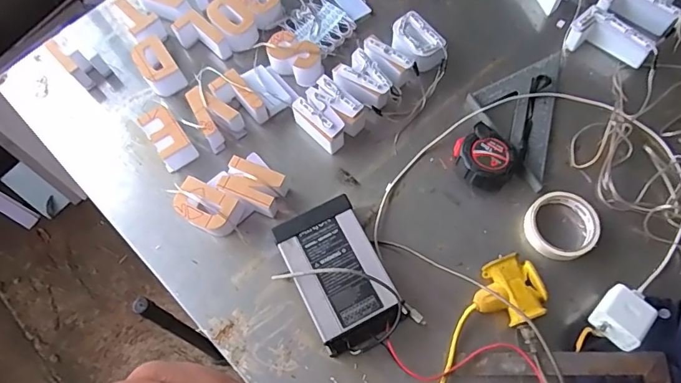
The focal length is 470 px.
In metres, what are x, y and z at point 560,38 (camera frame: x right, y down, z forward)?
(0.371, -0.259, 0.792)

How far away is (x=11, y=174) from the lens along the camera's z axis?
1511 mm

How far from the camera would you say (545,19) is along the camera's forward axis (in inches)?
31.67

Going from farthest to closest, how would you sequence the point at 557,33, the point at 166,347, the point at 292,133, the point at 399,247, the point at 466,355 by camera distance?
the point at 166,347 → the point at 557,33 → the point at 292,133 → the point at 399,247 → the point at 466,355

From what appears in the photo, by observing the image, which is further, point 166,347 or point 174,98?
point 166,347

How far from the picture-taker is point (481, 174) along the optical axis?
0.65 m

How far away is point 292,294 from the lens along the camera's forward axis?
2.054 ft

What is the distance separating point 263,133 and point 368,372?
0.38 m

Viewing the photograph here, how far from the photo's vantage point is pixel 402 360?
0.59 metres

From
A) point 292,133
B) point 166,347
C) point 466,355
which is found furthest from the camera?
point 166,347

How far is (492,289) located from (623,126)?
1.084 ft

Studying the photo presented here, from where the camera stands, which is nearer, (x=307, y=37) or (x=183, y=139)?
(x=183, y=139)

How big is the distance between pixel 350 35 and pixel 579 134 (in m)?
0.39

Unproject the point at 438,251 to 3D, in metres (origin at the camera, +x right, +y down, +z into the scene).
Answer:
(0.135, 0.083, 0.644)

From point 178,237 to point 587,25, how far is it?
70.4 cm

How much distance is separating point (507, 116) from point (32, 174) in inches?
58.50

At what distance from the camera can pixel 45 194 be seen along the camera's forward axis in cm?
152.0

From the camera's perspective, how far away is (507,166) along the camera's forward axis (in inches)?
25.82

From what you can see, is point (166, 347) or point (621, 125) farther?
point (166, 347)

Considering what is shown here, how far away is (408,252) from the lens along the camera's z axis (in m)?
0.65

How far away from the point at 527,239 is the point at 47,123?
76.5cm

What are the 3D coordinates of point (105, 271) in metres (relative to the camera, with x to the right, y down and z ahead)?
(-0.722, 0.245, 1.442)

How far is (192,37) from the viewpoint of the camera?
78.5 centimetres
